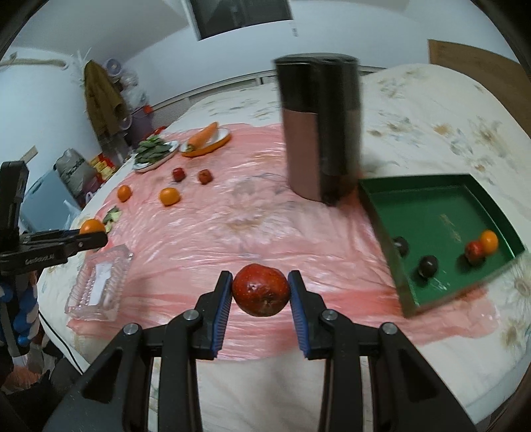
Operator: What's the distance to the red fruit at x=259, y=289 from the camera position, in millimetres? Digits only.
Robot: 100
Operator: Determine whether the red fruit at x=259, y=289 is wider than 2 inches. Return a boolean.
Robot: False
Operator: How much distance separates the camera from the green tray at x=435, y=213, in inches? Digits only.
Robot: 9.8
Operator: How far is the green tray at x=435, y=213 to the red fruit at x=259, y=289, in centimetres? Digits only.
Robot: 33.2
